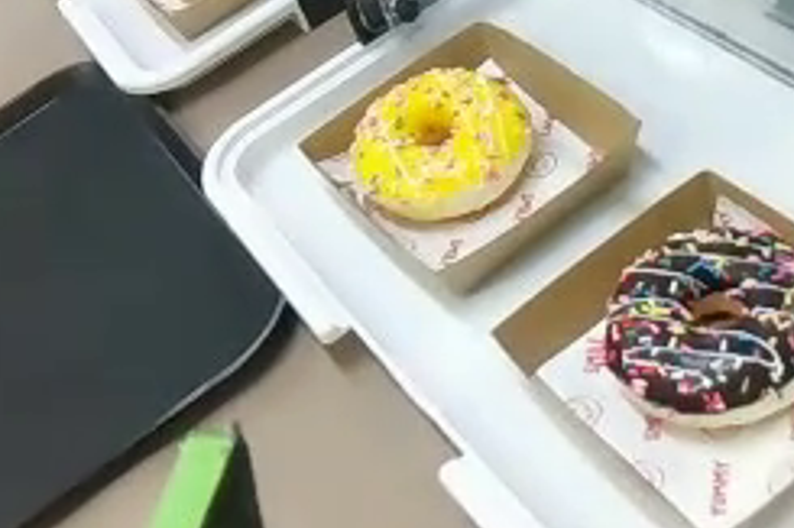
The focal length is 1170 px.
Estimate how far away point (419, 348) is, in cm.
53.8
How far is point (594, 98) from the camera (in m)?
0.601
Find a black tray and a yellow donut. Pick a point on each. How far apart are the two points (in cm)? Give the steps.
Black tray: at (46, 296), depth ≈ 64.0 cm
Yellow donut: at (442, 147), depth ≈ 59.9 cm
Difference in the image plane ≈ 25.3 cm
Depth difference = 64.0 - 59.9 = 4.1 cm
Total distance = √(difference in the image plane² + depth difference²) = √(25.3² + 4.1²) = 25.6 cm
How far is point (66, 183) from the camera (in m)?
0.710
